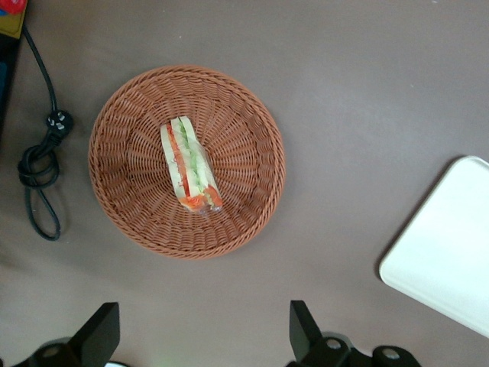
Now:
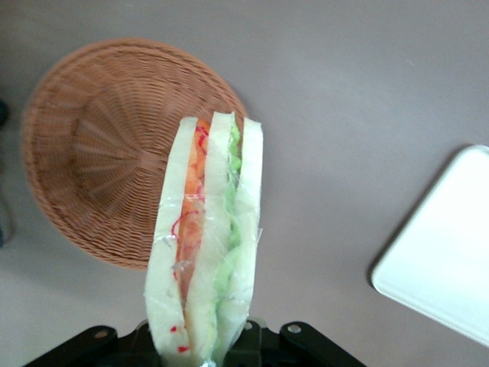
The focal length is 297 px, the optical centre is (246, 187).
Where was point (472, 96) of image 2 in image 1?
[464, 114]
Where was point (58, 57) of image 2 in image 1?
[118, 78]
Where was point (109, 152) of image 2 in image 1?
[157, 157]
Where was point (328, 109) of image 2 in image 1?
[342, 124]
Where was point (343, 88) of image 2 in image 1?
[356, 106]
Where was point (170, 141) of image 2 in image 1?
[210, 148]
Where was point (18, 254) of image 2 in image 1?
[71, 245]
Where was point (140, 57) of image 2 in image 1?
[191, 80]
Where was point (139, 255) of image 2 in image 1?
[179, 246]
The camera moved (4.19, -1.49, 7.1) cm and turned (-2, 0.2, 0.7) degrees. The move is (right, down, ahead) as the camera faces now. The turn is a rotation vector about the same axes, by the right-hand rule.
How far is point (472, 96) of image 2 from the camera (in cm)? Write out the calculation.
In image 1: (464, 114)
Lens distortion: small
With the camera's turn undone = (464, 114) rotated by (2, -0.2, -0.7) degrees = (463, 100)
Parallax in x = 463 - 472 = -9 px, too small to triangulate
Depth by eye ≈ 40.4 cm
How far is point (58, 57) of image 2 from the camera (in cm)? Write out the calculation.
In image 1: (118, 78)
Lens distortion: small
With the camera's turn undone = (118, 78) rotated by (2, -0.2, -0.7) degrees = (114, 68)
Parallax in x = 114 - 58 = 56 px
Pixels from centre = 114 - 246 = -132 px
Depth = (focal length * move right - pixels from centre * move ahead) / parallax = (297 * 4.19 - (-132) * 7.1) / 56 = (1244.43 - (-937.2)) / 56 = 2181.63 / 56 = 39.0 cm
